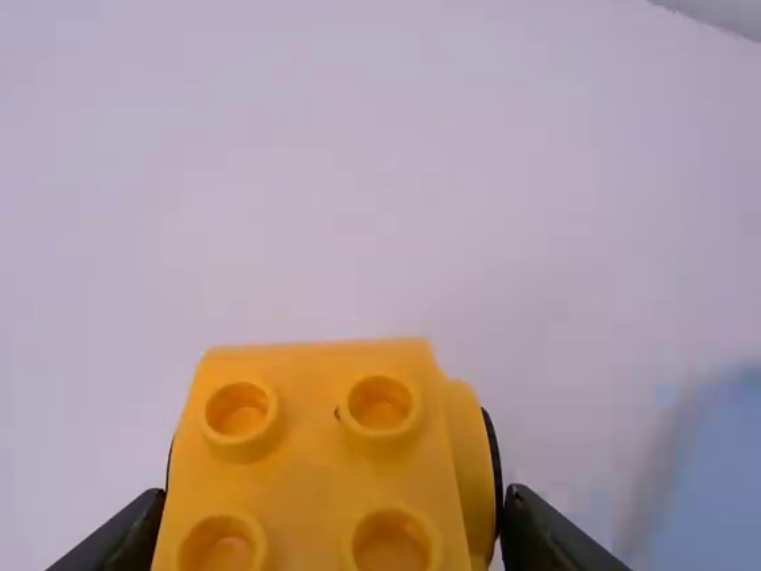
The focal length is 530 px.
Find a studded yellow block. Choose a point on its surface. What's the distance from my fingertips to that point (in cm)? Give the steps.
Where the fingertips would meet: at (339, 518), depth ≈ 9.5 cm
Studded yellow block: at (329, 507), depth ≈ 6.7 cm
Ahead = object depth − fingertip depth = 6.7 − 9.5 = -2.8 cm
Right of the fingertips ≈ -0.2 cm
Down from the fingertips ≈ -1.1 cm
Total distance = √(ahead² + right² + down²) = √((-2.8)² + (-0.2)² + (-1.1)²) = 3.0 cm
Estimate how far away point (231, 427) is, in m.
0.078
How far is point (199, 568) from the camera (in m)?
0.067
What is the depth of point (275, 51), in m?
0.256
